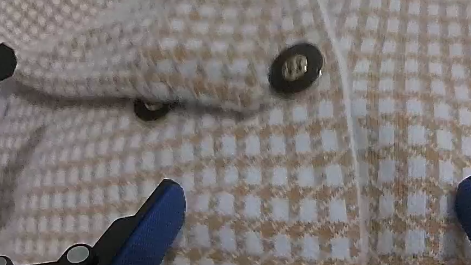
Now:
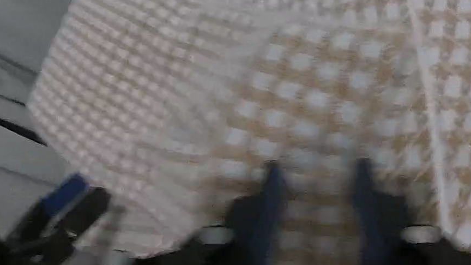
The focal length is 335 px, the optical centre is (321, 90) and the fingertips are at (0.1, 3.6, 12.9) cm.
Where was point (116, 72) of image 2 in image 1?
out of view
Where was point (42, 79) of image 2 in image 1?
out of view
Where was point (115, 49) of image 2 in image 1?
out of view
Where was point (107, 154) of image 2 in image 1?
[44, 48]
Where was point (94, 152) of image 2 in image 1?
[28, 50]
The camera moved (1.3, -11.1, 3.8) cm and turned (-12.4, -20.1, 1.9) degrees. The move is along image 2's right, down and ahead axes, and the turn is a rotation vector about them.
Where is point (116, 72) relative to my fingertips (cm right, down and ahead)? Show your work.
Match in image 1: out of view, so can't triangulate
Estimated depth ≈ 21.3 cm
Right of the camera ≈ -15.1 cm
Down from the camera ≈ -1.4 cm
Offset = (right, down, depth) - fingertips = (-15.1, -1.4, 21.3) - (0.1, 3.6, 12.9) = (-15.2, -5.0, 8.4) cm
Would closing now pinch that exact spot? no
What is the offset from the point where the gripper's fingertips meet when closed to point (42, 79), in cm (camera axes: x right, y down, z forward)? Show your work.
Match in image 1: out of view, so can't triangulate
Estimated depth ≈ 21.9 cm
Right of the camera ≈ -24.6 cm
Down from the camera ≈ -1.0 cm
Offset = (right, down, depth) - fingertips = (-24.6, -1.0, 21.9) - (0.1, 3.6, 12.9) = (-24.7, -4.6, 9.0) cm
Would closing now pinch that exact spot? no
